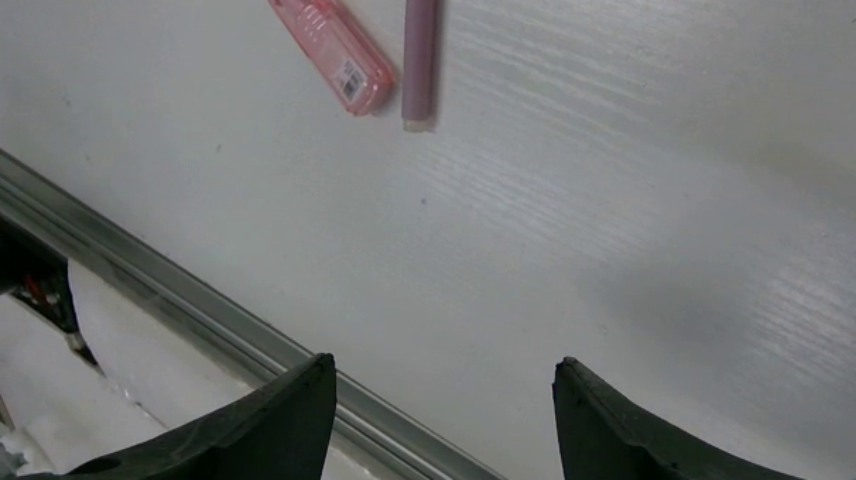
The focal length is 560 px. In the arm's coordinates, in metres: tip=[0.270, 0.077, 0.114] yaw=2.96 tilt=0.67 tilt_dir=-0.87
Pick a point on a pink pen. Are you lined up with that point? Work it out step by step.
Pink pen: pixel (421, 40)
Spot straight below the gripper: (582, 248)
Error right in the picture ≈ -0.071 m
Error up in the picture ≈ 0.076 m
Picture right, in the arm's axes = (cos(yaw), sin(yaw)) = (cos(2.96), sin(2.96)) = (-0.984, 0.181)
Picture up, in the arm's axes = (-sin(yaw), cos(yaw)) = (-0.181, -0.984)
Move = error right * picture right + error up * picture up = -0.071 * (-0.984, 0.181) + 0.076 * (-0.181, -0.984) = (0.056, -0.088) m
Target = tip + move = (0.270, 0.077) + (0.056, -0.088) = (0.326, -0.011) m
Length of the move = sqrt(0.056^2 + (-0.088)^2) = 0.104 m
Lined up (within 0.02 m)? 0.104 >= 0.02, so no
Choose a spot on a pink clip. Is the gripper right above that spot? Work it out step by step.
Pink clip: pixel (322, 36)
Spot straight below the gripper: (582, 248)
Error right in the picture ≈ -0.119 m
Error up in the picture ≈ 0.078 m
Picture right, in the arm's axes = (cos(yaw), sin(yaw)) = (cos(2.96), sin(2.96)) = (-0.984, 0.181)
Picture up, in the arm's axes = (-sin(yaw), cos(yaw)) = (-0.181, -0.984)
Move = error right * picture right + error up * picture up = -0.119 * (-0.984, 0.181) + 0.078 * (-0.181, -0.984) = (0.103, -0.098) m
Target = tip + move = (0.270, 0.077) + (0.103, -0.098) = (0.373, -0.021) m
Length of the move = sqrt(0.103^2 + (-0.098)^2) = 0.142 m
Lined up (within 0.02 m)? 0.142 >= 0.02, so no
